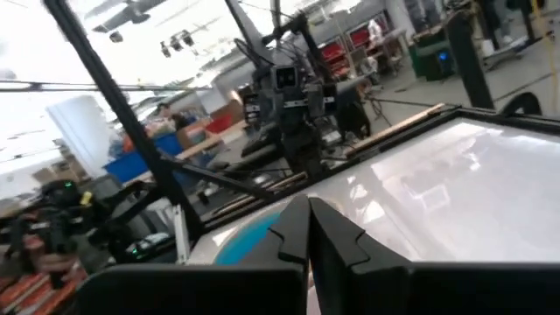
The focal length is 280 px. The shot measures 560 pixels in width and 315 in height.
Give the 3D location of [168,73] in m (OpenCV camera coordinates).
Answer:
(-1.538, -1.161, 3.873)

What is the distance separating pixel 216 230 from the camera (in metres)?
0.761

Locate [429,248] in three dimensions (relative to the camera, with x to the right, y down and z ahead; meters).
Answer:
(0.186, 0.113, 0.352)

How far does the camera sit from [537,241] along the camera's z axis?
290 mm

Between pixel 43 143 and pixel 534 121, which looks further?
pixel 43 143

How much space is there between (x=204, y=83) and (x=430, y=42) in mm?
3113

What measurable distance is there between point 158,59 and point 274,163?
3504 mm

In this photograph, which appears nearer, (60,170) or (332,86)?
(332,86)

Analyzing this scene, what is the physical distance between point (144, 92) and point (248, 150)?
3339 millimetres

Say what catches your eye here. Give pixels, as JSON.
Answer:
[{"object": "blue bowl", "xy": [249, 238]}]

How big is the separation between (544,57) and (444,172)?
3905mm

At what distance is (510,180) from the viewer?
39.8 cm

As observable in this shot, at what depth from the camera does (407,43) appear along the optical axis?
417.0 cm

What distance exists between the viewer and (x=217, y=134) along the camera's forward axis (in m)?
2.073

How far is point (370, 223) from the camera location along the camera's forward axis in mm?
469

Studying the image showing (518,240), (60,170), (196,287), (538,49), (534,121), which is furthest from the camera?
(538,49)

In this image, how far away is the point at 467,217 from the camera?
1.224ft

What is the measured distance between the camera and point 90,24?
3.650 meters
